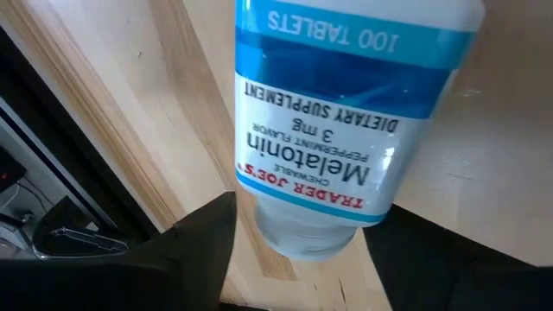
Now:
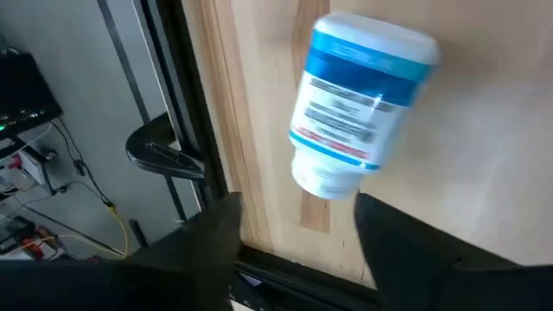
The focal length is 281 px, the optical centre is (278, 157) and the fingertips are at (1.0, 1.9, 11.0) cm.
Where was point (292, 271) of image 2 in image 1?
out of view
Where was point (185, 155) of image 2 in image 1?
[102, 237]
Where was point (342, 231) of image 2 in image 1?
[310, 276]
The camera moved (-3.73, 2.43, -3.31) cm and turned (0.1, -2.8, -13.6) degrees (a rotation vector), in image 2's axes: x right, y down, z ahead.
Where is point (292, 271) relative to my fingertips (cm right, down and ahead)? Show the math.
Same point in image 1: out of view, so can't triangulate
Depth by eye ≈ 24.7 cm
Right of the camera = (x − centre x) × depth ÷ focal length = (292 − 278) × 24.7 ÷ 281 = 1.2 cm
Down from the camera = (y − centre y) × depth ÷ focal length = (271 − 157) × 24.7 ÷ 281 = 10.0 cm
Offset = (right, down, depth) − fingertips = (1.2, 10.0, 24.7) − (1.0, 1.9, 11.0) = (0.2, 8.1, 13.7) cm
Would the fingertips close on that exact spot? no
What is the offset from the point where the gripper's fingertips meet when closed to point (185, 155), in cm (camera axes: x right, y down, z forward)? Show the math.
Same point in image 1: (102, 237)
Lens distortion: small
Without the rotation = (102, 237) rotated by (-0.1, 2.8, 13.6) degrees = (107, 194)
Shift in x = 107 − 185 = -78 px
Pixels from centre = 107 − 278 = -171 px
Depth = (focal length × move right − pixels from centre × move ahead) ÷ shift = (281 × (-3.73) − (-171) × (-3.31)) ÷ (-78) = (-1048.13 − 566.01) ÷ (-78) = -1614.14 ÷ (-78) = 20.7 cm
Right of the camera = (x − centre x) × depth ÷ focal length = (185 − 278) × 20.7 ÷ 281 = -6.9 cm
Down from the camera = (y − centre y) × depth ÷ focal length = (155 − 157) × 20.7 ÷ 281 = -0.1 cm
Offset = (right, down, depth) − fingertips = (-6.9, -0.1, 20.7) − (1.0, 1.9, 11.0) = (-7.9, -2.0, 9.7) cm
Would the fingertips close on that exact spot? no
